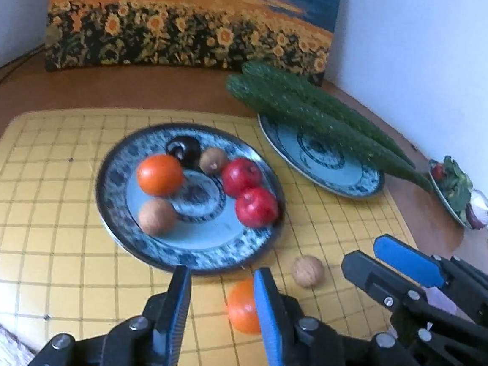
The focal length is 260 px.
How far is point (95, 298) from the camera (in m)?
0.142
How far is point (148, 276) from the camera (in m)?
0.161
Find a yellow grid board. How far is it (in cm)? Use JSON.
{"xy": [40, 261], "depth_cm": 14.3}
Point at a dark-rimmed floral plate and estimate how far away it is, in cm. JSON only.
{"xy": [209, 240], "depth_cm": 18.4}
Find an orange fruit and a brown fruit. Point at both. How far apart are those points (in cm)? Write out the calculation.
Orange fruit: pixel (159, 173), depth ≈ 17.5 cm
Brown fruit: pixel (157, 215), depth ≈ 16.1 cm
Offset across the image ≈ 2.9 cm
Depth offset = 17.5 - 16.1 = 1.4 cm
Total distance = sqrt(offset across the image^2 + depth offset^2) = sqrt(2.9^2 + 1.4^2) = 3.2 cm
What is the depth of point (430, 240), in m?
0.270
